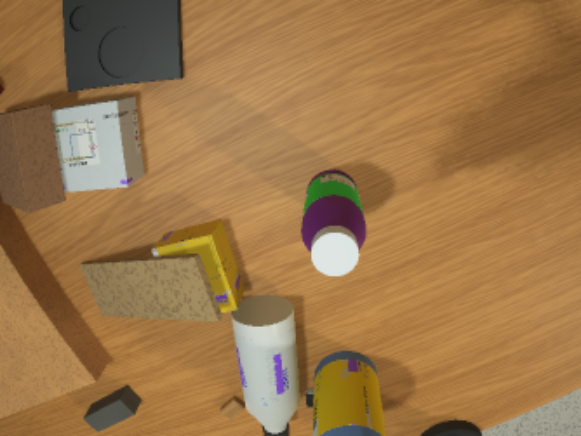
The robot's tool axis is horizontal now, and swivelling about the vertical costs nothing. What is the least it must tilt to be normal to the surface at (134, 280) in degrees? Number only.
68
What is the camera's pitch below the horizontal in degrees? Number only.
71
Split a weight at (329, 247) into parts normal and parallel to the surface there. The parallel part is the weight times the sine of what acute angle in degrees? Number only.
0
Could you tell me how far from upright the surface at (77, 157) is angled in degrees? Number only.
90
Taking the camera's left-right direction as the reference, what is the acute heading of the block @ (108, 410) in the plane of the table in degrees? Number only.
33
